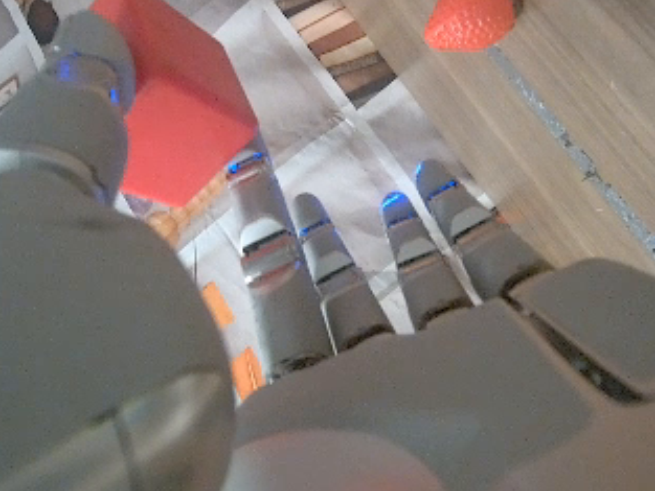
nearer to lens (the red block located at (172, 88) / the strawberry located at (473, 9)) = the red block
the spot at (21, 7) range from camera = 74 cm
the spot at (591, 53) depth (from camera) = 21 cm
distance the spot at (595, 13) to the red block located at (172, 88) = 18 cm
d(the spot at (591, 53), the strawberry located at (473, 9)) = 6 cm
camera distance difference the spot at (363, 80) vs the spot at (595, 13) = 40 cm
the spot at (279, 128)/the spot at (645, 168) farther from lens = the spot at (279, 128)
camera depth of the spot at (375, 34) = 55 cm
